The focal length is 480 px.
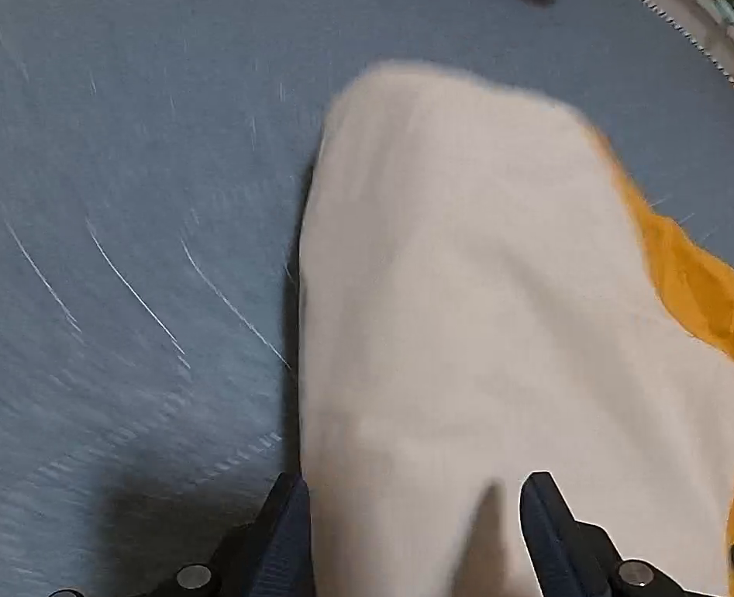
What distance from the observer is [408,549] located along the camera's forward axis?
0.13 m

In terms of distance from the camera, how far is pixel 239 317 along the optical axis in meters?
0.22

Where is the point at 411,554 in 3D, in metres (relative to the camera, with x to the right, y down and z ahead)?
(0.012, 0.076, 0.126)

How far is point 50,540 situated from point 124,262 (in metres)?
0.13

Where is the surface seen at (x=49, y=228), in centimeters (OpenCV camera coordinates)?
(-15.8, -3.9, 19.6)

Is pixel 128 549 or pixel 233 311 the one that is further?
pixel 233 311

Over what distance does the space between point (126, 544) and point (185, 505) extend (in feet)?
0.10

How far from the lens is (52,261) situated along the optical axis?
192 mm

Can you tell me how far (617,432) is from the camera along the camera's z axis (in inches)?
6.72

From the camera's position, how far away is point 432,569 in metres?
0.12

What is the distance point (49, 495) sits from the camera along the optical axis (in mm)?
152

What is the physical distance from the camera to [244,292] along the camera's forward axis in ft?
0.73

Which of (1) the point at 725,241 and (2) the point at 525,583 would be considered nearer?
(2) the point at 525,583

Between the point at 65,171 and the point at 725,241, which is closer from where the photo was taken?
the point at 65,171

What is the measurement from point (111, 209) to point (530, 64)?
0.42 m

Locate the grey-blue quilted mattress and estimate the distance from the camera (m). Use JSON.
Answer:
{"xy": [30, 293], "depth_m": 0.182}

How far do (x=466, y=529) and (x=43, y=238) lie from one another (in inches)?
8.84

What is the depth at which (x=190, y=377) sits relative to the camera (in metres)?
0.20
